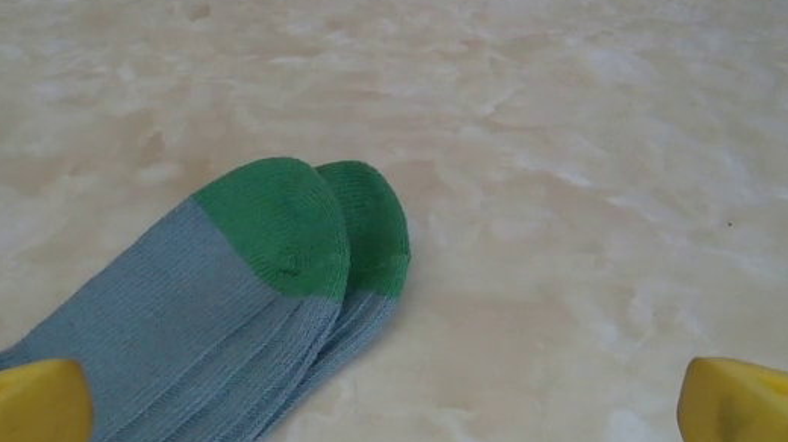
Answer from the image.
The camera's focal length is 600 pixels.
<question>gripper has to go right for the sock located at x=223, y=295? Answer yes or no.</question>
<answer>no</answer>
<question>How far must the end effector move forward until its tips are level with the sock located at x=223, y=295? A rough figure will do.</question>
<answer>~4 in</answer>
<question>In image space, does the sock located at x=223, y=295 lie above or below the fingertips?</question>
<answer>above</answer>
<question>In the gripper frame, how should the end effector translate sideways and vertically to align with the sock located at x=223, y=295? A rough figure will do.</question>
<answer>left: 2 in / down: 2 in</answer>
